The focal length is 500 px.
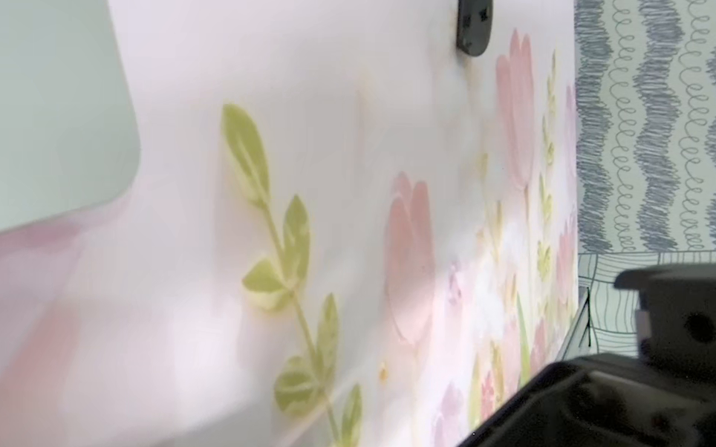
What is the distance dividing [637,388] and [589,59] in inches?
24.30

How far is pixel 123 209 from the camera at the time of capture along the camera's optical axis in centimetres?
9.2

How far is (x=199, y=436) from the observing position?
107 millimetres

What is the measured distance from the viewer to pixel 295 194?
0.486ft

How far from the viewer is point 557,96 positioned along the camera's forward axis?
538 mm

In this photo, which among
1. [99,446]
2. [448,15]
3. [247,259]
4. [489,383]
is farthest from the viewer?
[489,383]

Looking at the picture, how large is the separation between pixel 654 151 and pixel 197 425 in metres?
0.676

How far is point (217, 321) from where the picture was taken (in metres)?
0.115

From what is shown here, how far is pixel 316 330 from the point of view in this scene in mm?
155

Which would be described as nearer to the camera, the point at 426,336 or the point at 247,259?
the point at 247,259

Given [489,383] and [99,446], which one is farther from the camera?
[489,383]

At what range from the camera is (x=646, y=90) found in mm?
674

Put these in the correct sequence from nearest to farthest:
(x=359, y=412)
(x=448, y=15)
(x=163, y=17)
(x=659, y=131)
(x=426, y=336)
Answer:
1. (x=163, y=17)
2. (x=359, y=412)
3. (x=426, y=336)
4. (x=448, y=15)
5. (x=659, y=131)

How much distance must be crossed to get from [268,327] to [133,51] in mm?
72

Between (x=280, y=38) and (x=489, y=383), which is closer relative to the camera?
(x=280, y=38)

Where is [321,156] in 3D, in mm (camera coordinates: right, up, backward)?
(-13, 19, -162)

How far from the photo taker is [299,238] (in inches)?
5.87

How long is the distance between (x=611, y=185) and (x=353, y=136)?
592mm

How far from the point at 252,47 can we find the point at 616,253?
66.5 centimetres

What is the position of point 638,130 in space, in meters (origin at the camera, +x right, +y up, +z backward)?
(0.291, 0.088, -0.683)

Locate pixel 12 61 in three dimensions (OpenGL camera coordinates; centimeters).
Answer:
(-5.0, 2.3, -6.6)

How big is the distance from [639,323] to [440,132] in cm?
12.5

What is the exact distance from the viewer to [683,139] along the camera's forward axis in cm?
66.9
